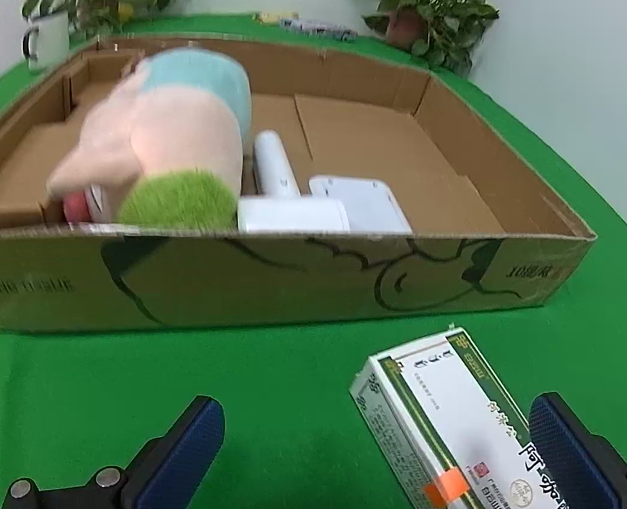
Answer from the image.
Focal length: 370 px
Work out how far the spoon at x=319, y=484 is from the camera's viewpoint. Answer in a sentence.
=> I don't see any spoon in this image.
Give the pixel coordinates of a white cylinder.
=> x=276, y=167
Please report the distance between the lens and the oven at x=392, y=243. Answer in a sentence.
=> I can't answer that: there isn't an oven in the photo.
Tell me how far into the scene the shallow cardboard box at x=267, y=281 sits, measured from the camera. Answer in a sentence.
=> The camera is 7.1 inches from the shallow cardboard box at x=267, y=281.
